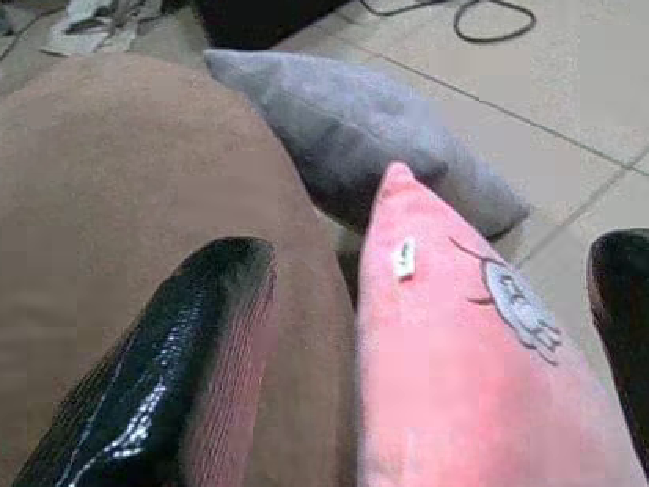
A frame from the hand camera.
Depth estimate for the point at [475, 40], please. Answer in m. 1.142 m
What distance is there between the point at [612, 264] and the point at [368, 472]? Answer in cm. 24.5 cm
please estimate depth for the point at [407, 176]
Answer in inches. 17.2 in
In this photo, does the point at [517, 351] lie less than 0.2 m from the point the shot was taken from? no
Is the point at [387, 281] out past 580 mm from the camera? no
